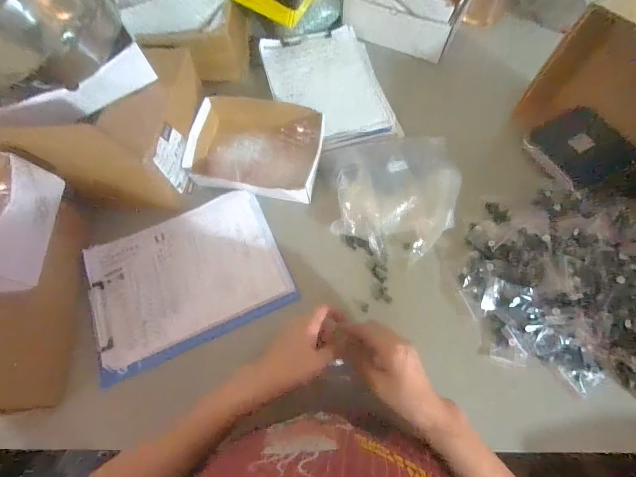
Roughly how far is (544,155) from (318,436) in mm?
619

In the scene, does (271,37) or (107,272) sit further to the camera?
(271,37)

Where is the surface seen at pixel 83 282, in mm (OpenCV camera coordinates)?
(-383, 72, 518)

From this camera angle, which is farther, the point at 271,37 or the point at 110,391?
the point at 271,37

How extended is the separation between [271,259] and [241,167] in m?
0.196

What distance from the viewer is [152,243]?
21.71 inches

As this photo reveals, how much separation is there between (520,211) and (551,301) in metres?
0.160

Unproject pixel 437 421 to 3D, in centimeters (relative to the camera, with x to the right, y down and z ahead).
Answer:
(13.0, 19.9, 34.5)

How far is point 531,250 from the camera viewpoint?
1.586ft

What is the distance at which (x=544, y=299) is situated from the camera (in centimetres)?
45.9

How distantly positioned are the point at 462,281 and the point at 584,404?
0.223m

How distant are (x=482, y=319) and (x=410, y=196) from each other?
0.717 feet

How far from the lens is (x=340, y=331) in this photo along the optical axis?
437 millimetres

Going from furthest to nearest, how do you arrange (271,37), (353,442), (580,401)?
(271,37)
(580,401)
(353,442)

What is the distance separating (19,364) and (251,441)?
0.349 m

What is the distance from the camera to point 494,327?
471mm

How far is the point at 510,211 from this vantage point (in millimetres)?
546

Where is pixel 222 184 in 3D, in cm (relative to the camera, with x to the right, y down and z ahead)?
(-17.1, -9.7, 57.1)

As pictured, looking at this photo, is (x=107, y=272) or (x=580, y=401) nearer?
(x=580, y=401)

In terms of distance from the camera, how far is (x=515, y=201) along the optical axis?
0.574 m

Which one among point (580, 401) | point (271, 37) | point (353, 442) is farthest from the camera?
point (271, 37)

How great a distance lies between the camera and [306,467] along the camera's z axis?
0.783 feet

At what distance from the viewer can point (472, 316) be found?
487 millimetres
